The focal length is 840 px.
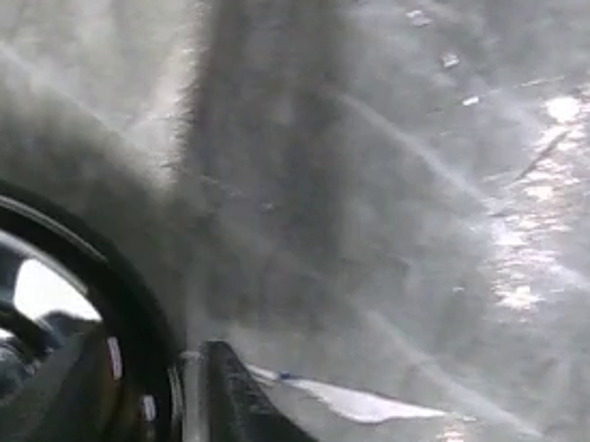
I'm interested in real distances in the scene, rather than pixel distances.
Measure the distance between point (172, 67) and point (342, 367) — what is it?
0.065 metres

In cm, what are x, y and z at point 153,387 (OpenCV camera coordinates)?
(-2.6, 3.0, 15.0)

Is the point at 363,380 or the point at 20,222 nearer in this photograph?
the point at 20,222

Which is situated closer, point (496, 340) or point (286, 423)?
point (286, 423)

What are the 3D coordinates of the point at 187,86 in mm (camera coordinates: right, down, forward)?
(-19, -23, 147)

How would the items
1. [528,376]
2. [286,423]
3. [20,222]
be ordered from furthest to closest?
1. [528,376]
2. [20,222]
3. [286,423]

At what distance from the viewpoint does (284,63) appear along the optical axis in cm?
14.4

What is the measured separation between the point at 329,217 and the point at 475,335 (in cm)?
3.5

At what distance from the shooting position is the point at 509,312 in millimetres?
156

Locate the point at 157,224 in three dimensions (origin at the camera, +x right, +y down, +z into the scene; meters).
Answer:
(-0.026, 0.001, 0.156)

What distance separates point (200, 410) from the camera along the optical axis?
167 mm

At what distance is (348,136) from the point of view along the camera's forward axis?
14.8cm

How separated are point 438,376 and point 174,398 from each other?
0.050m

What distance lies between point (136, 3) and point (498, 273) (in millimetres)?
79

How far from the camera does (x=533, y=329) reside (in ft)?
0.513

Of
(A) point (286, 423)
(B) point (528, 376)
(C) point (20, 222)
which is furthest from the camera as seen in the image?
(B) point (528, 376)

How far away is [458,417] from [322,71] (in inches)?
2.77

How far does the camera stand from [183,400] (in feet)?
0.504

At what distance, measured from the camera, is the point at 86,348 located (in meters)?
0.136

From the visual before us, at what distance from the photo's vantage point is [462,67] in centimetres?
14.3

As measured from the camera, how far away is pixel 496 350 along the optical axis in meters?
0.158
